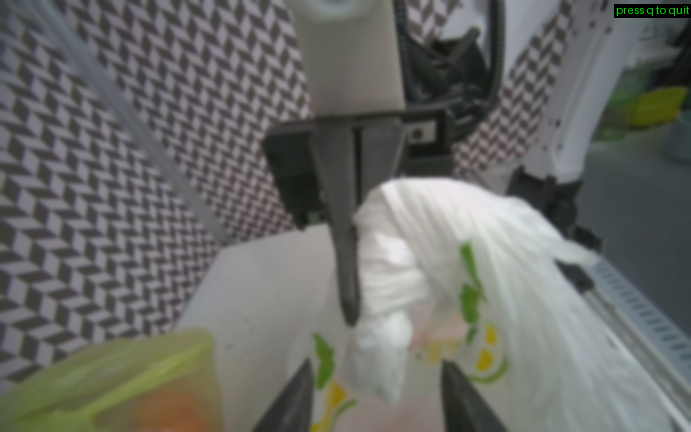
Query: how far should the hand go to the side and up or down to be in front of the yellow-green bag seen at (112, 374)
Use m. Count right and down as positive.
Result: [-0.274, 0.158]
